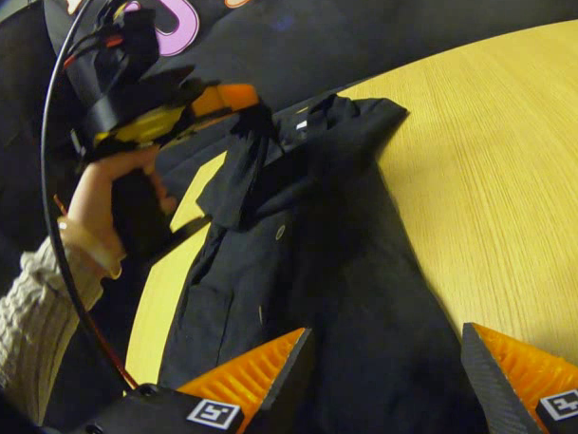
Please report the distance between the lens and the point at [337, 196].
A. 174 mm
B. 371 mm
B.

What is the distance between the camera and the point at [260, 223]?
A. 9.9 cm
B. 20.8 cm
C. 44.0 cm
C.

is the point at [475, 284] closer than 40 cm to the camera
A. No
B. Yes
B.

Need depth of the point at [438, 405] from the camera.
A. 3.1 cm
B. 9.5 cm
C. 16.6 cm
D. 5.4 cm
C.

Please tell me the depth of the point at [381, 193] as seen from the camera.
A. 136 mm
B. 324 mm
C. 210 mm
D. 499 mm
B.

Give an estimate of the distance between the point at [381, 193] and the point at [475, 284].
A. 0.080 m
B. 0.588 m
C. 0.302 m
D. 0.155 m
D.

